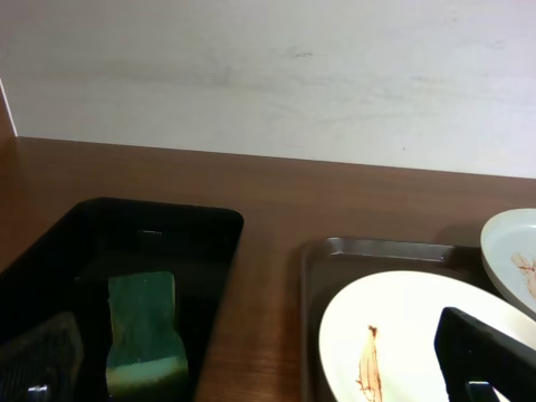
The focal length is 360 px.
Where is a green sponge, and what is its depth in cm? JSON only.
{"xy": [146, 363], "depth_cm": 24.2}
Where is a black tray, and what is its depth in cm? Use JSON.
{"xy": [115, 238], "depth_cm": 40.7}
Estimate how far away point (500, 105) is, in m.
0.539
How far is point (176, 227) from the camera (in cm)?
40.7
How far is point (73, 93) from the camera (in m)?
0.618
